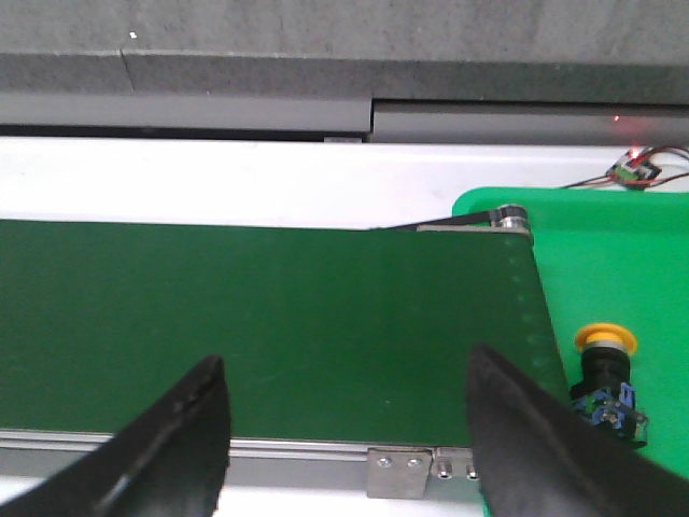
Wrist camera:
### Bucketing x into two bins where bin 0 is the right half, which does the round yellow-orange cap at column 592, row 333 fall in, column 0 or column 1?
column 0

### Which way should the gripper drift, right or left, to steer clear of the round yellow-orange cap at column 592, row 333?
left

